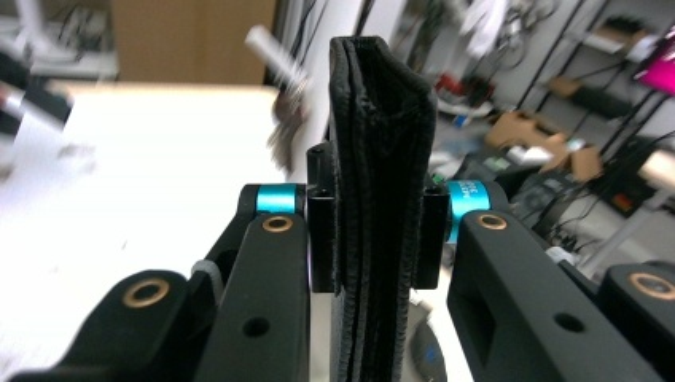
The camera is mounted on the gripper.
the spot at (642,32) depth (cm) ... 221
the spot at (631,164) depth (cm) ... 204
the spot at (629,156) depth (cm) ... 208
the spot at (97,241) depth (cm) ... 31
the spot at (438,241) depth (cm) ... 9
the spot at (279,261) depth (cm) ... 6
